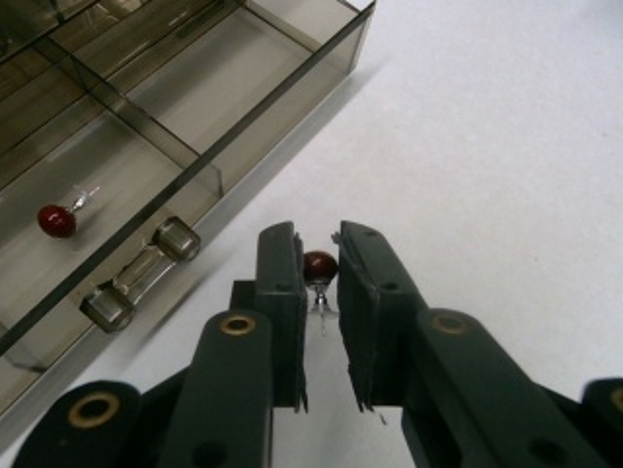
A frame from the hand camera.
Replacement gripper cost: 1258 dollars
> How do the point at (232, 361) and the point at (366, 73) compare, which is closer to the camera? Reply in plain English.
That would be the point at (232, 361).
> Which is closer to where the photo was taken from, the point at (63, 314) or the point at (384, 164)? Reply in plain English.
It looks like the point at (63, 314) is nearer.
> How far does the camera sit from the red bulb seen at (322, 264)? Roughly is fine. Reply in plain English.
Roughly 9cm.
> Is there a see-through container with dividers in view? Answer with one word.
Yes
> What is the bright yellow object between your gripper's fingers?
It's dark red, not yellow.
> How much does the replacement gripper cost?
1258 dollars
> is the point at (468, 258) nearer to camera compared to the point at (209, 176)
nope
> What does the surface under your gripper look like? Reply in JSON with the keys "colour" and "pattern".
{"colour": "white", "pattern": "plain"}
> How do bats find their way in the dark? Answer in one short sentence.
Many bats use echolocation, listening for echoes of their own calls.
